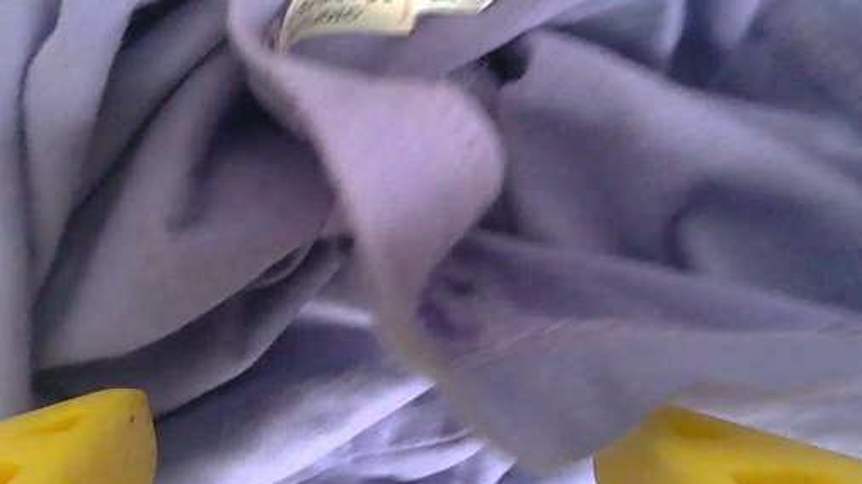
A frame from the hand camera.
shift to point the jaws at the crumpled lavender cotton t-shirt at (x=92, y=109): 1.8 inches left; 1.4 inches up.
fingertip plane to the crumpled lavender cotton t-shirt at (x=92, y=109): 1.3 inches.
